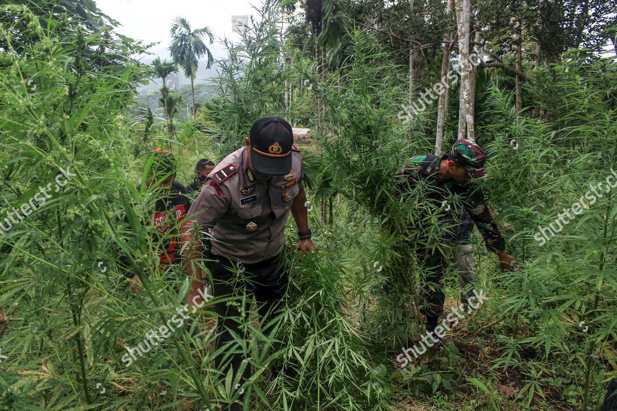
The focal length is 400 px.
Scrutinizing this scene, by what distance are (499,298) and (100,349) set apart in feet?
9.56

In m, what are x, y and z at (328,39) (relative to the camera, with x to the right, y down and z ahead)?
(0.53, -4.33, 10.53)

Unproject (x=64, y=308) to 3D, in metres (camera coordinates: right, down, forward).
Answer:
(-1.22, 0.51, 2.02)

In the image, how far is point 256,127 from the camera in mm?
2453

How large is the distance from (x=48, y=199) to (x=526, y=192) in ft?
9.44

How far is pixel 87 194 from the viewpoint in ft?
4.46

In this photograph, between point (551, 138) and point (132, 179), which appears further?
point (551, 138)

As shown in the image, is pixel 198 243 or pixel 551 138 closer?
pixel 198 243

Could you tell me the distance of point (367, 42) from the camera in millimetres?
2805

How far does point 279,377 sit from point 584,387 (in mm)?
1799

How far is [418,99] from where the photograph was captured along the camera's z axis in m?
2.97

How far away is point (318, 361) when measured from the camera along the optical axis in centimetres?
242

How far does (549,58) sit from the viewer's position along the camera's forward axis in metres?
8.34

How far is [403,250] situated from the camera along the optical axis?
2.88 m

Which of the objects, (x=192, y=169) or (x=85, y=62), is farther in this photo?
(x=192, y=169)

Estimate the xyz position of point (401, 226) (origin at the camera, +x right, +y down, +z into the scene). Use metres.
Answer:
(0.64, 0.15, 2.80)

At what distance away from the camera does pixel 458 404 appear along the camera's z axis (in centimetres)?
281

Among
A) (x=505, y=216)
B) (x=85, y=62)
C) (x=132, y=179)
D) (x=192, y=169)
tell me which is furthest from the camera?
(x=192, y=169)

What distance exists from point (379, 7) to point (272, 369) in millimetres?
9728

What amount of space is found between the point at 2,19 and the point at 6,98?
1.46 metres

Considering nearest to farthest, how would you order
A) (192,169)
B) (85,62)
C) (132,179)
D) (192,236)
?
1. (132,179)
2. (85,62)
3. (192,236)
4. (192,169)

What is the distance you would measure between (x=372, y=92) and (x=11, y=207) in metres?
2.16

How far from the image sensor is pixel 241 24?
3.09m
